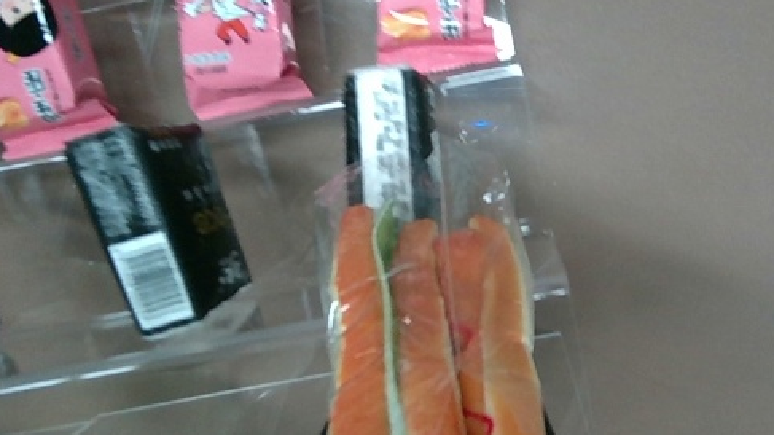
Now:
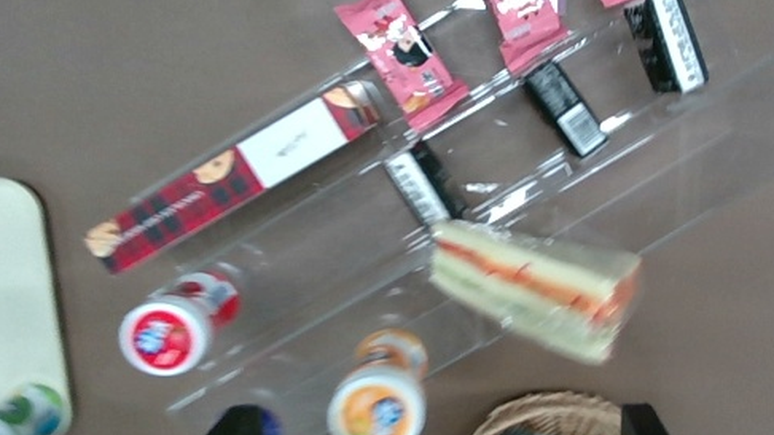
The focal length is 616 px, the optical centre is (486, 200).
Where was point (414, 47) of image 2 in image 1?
[26, 22]
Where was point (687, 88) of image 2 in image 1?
hidden
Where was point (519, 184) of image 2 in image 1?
hidden
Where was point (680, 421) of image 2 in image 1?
out of view
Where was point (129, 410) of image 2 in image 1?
out of view
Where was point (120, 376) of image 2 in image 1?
out of view
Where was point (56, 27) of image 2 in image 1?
out of view
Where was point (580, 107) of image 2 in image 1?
[158, 240]
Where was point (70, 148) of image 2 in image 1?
out of view
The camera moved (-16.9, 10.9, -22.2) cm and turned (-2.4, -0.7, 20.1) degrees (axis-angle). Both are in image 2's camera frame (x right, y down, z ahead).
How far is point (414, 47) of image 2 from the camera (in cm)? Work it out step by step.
Match in image 1: (26, 22)
Lens distortion: small
Without the rotation = (26, 22) rotated by (2.4, 0.7, -20.1) degrees = (-3, 164)
Disparity in x = -3 − 414 = -417 px
Pixels from centre = -3 − 486 = -489 px
Depth = (focal length × move right − pixels from centre × move ahead) / disparity = (616 × (-16.9) − (-489) × (-22.2)) / (-417) = (-10410.4 − 10855.8) / (-417) = -21266.2 / (-417) = 51.0 cm
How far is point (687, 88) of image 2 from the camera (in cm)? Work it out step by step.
Match in image 1: hidden, so can't triangulate
Estimated depth ≈ 43.7 cm
